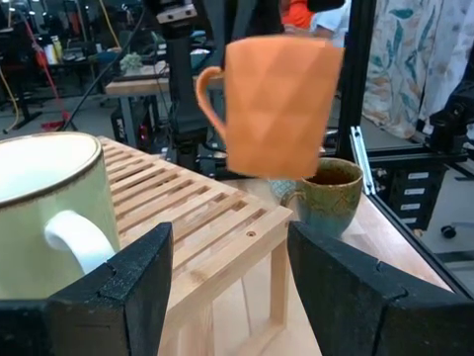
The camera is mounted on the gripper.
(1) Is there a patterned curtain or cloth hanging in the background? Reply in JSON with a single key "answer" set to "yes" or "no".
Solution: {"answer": "yes"}
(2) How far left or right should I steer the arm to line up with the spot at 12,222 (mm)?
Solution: left by 96 mm
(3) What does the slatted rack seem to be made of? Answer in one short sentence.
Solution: It seems to be made of wood.
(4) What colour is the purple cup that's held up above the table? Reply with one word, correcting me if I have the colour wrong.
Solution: Orange
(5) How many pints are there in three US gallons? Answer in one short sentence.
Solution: There are 24 US pints in three US gallons.
